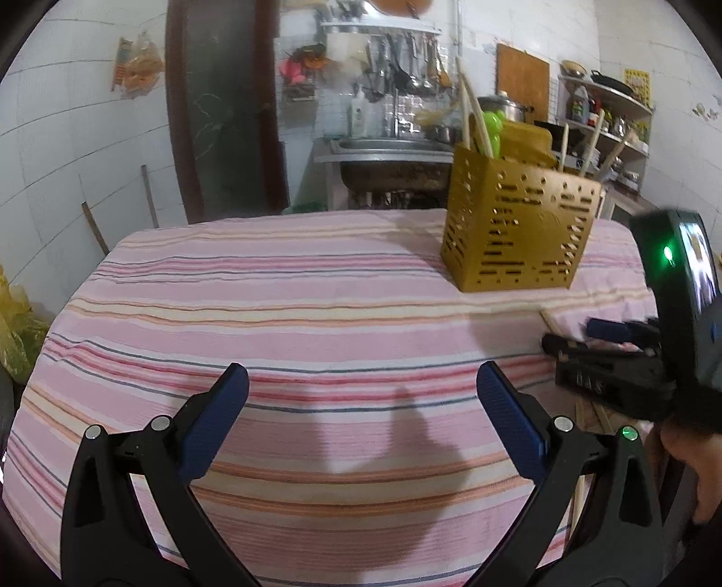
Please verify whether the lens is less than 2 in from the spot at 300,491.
no
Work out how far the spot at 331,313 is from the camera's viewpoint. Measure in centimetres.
about 23 cm
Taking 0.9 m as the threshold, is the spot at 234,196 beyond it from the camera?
yes
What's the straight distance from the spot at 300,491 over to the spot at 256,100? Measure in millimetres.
about 1566 mm
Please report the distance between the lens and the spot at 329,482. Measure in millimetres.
about 121 mm
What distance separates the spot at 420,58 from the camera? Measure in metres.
about 1.03 m
